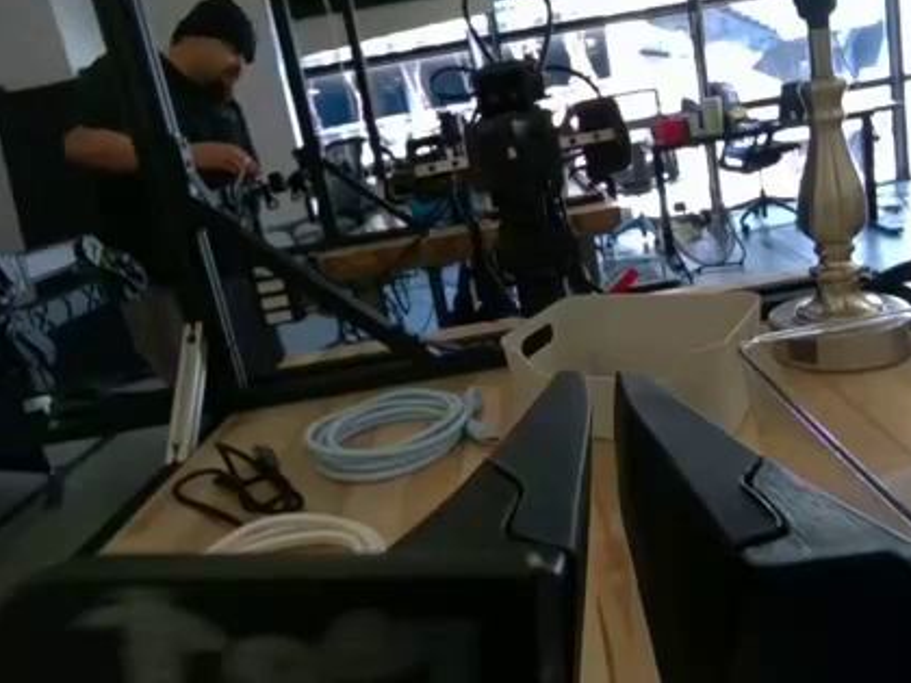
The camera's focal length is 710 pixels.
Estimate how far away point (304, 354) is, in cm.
90.4
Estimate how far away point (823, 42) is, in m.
0.59
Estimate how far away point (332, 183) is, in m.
2.18
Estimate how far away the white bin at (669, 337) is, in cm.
57.8
